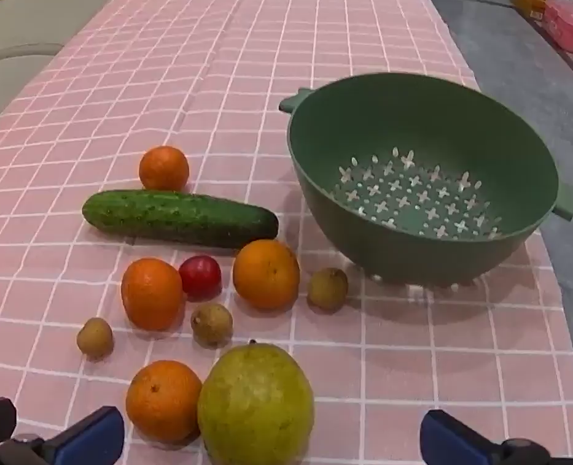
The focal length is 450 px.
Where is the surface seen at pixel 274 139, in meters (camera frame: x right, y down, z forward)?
(-0.011, -0.090, 0.437)

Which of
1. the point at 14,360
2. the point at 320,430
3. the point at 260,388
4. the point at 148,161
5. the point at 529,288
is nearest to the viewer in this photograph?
the point at 260,388

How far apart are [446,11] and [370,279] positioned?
191.5cm

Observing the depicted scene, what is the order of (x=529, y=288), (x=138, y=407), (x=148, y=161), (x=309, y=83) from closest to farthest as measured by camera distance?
(x=138, y=407)
(x=529, y=288)
(x=148, y=161)
(x=309, y=83)

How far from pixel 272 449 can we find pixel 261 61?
18.93 inches

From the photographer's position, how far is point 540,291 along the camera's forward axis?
1.023ft

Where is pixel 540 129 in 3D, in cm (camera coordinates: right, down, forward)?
(73.0, -32.4, 116.8)

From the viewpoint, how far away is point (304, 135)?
1.105ft

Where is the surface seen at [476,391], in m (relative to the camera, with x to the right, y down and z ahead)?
(0.122, 0.097, 0.261)

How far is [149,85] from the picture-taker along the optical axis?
53.0 cm

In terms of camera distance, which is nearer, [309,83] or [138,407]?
[138,407]

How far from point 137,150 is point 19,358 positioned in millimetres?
233

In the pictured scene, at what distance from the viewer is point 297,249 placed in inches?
13.51

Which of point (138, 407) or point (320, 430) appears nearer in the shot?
point (138, 407)

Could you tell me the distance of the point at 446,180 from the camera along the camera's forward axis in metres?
0.394

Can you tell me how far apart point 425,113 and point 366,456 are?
0.284m

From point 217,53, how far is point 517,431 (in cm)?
54.7

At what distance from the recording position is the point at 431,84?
0.368 meters

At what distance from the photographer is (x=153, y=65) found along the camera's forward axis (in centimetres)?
56.8

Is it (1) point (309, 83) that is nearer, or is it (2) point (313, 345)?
(2) point (313, 345)

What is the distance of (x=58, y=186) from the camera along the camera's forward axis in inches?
16.11

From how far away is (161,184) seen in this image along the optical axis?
0.367 m

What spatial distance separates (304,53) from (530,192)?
36.4 centimetres
